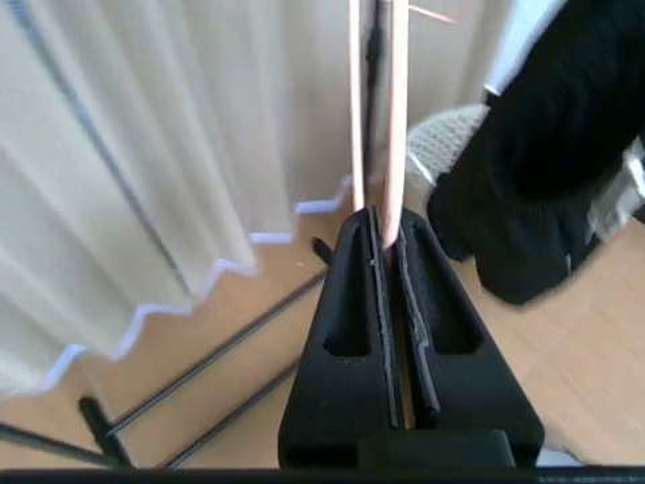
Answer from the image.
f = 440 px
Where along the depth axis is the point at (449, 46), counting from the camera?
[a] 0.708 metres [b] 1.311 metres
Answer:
[b] 1.311 metres
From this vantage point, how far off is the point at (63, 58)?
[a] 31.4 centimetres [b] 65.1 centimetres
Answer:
[b] 65.1 centimetres
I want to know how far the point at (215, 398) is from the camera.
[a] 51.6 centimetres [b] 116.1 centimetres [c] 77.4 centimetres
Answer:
[b] 116.1 centimetres
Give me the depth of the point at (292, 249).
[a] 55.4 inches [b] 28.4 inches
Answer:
[a] 55.4 inches
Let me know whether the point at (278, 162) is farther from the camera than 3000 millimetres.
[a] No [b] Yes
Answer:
[a] No
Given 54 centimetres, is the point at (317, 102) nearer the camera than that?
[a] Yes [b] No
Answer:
[b] No
